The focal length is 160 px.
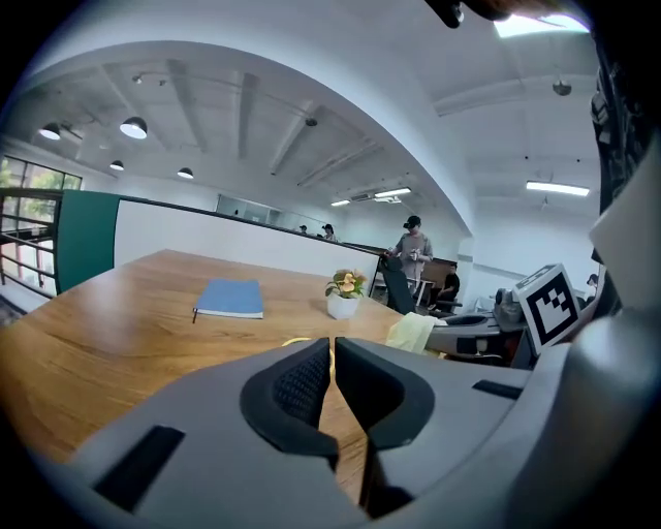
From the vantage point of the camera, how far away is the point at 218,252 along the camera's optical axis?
72.5 cm

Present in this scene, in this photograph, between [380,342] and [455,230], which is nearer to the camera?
[380,342]

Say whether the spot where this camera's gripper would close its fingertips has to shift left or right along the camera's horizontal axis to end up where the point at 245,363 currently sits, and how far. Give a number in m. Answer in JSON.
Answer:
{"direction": "left", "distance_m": 0.051}

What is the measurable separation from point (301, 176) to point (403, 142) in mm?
4540

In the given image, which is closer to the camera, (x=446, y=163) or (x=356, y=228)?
(x=446, y=163)

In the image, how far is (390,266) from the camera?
4.387 feet

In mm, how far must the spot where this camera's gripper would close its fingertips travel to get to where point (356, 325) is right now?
335

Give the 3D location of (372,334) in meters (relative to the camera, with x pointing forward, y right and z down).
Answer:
(0.385, 0.113, 0.188)

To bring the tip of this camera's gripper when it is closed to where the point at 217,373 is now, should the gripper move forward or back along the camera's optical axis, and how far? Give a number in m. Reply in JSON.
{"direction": "back", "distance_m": 0.056}

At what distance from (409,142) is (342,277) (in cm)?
194.1

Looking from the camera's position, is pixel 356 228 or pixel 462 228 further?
pixel 356 228

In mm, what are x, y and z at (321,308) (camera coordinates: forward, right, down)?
(485, -25, 144)

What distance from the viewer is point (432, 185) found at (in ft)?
6.353

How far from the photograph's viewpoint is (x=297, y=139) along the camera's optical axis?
3.293 meters

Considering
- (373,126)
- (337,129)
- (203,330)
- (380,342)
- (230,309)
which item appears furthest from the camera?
(337,129)

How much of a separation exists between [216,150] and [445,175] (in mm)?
6119

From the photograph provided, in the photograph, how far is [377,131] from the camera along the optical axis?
127.3 centimetres

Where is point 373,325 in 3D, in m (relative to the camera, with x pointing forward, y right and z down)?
(0.439, 0.130, 0.187)

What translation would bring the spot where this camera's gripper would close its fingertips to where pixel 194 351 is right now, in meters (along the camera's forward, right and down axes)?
(0.056, -0.203, 0.075)

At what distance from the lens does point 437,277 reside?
407.6 centimetres

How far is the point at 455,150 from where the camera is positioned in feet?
6.768

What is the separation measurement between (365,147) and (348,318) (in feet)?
12.581

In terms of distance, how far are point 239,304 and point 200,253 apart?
0.591m

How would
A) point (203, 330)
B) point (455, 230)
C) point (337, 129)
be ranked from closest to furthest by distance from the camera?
1. point (203, 330)
2. point (337, 129)
3. point (455, 230)

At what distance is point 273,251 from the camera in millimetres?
872

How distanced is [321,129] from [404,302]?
369.7cm

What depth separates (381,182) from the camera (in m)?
4.230
